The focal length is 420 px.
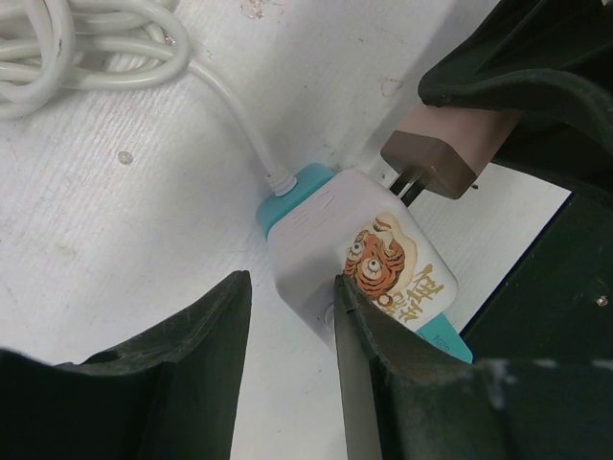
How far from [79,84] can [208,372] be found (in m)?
0.153

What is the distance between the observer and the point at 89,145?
20.0 centimetres

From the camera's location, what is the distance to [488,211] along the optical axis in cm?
26.2

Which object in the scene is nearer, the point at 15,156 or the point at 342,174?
the point at 342,174

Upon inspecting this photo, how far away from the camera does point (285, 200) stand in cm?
20.3

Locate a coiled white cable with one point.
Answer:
[26, 48]

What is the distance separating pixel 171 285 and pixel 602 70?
8.22 inches

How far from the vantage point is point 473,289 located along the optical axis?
278 millimetres

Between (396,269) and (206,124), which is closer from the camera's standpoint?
(396,269)

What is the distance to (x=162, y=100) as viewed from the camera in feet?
0.662

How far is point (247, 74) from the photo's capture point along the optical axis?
0.679 ft

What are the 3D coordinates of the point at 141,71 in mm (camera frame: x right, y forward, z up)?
(-76, 190, 73)

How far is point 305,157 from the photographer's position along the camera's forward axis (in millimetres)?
226

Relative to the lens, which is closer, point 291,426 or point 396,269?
point 396,269

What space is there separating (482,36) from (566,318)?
235 mm

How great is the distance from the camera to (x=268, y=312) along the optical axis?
25.0 centimetres

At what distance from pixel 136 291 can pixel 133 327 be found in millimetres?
22

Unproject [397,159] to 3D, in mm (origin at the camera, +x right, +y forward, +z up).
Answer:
(39, 181, 31)
